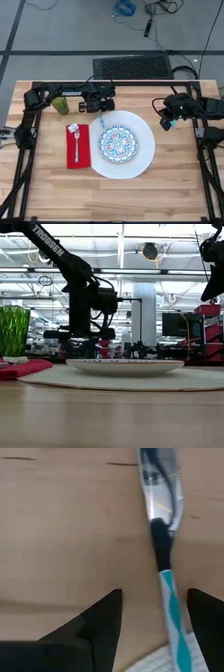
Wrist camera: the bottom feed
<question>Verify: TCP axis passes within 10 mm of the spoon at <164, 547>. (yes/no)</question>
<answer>no</answer>
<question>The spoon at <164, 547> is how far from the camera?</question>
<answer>100 mm</answer>
